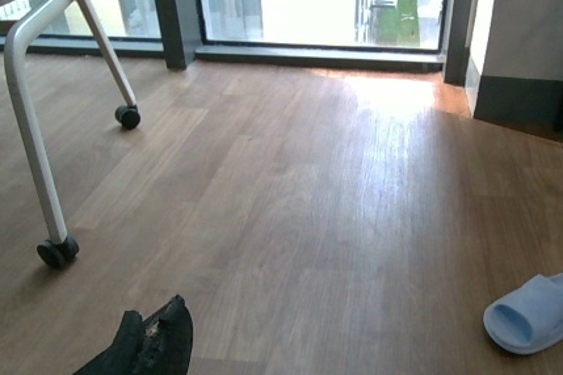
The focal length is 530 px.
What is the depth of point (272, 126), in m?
1.320
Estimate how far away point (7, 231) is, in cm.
94.0
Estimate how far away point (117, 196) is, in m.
1.042
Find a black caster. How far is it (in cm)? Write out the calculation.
Position in the image: (54, 255)
Edges: (43, 262), (73, 237)
Size in the image = √((73 - 43)² + (262 - 237)²) = 39 px
Actual size ≈ 6.0 cm
Depth = focal length · actual size / size in the image = 530 · 6.0 / 39 = 81.5 cm
